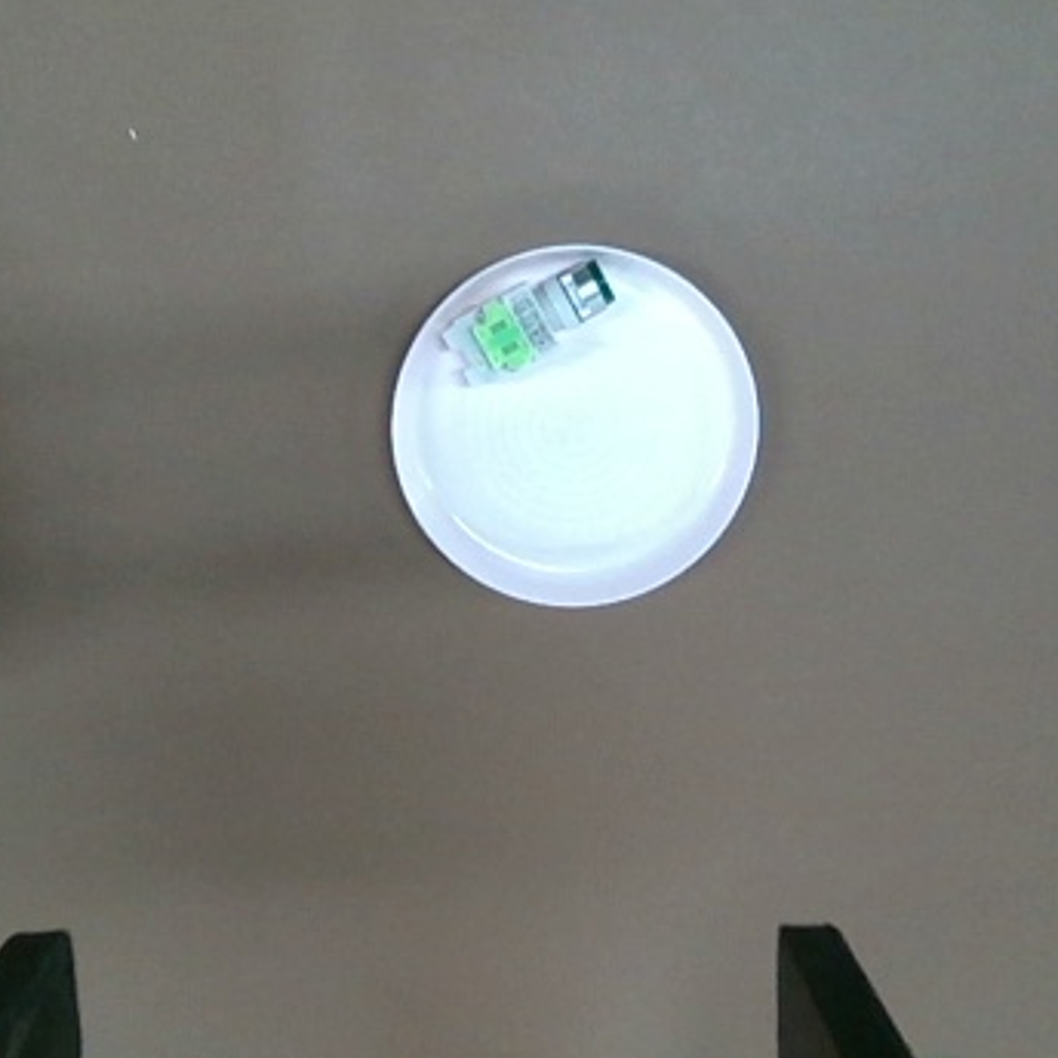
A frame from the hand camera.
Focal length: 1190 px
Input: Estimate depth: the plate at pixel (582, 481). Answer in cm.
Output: Roughly 62.3 cm.
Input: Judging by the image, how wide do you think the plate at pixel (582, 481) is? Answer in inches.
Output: About 7.2 in, judging by the image.
